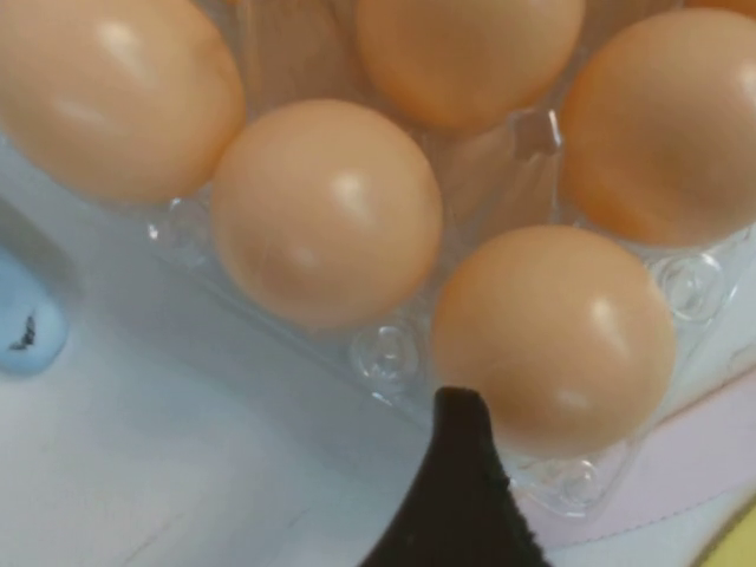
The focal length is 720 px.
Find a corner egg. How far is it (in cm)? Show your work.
Pixel: (553, 337)
Edges: (473, 254), (643, 420)
Size in pixels = √((643 − 473)² + (420 − 254)²) = 238 px
Physical size ≈ 4.2 cm
Distance = focal length × physical size ÷ size in pixels = 720 × 4.2 ÷ 238 = 12.7 cm
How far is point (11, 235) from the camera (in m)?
0.188
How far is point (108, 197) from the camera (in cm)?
14.6
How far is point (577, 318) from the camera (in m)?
0.120
